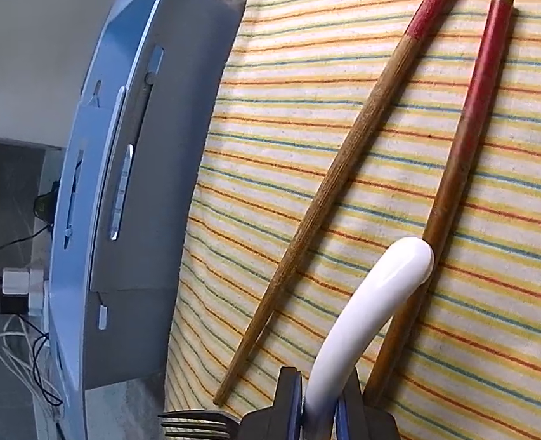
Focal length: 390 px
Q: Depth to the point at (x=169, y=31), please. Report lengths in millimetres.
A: Depth: 190 mm.
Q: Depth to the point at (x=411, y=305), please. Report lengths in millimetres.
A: Depth: 107 mm.
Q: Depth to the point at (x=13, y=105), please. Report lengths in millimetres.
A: Depth: 434 mm.
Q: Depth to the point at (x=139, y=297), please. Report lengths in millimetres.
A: Depth: 220 mm.
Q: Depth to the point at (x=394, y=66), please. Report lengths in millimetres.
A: Depth: 121 mm.
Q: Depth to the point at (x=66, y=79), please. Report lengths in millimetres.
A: Depth: 466 mm.
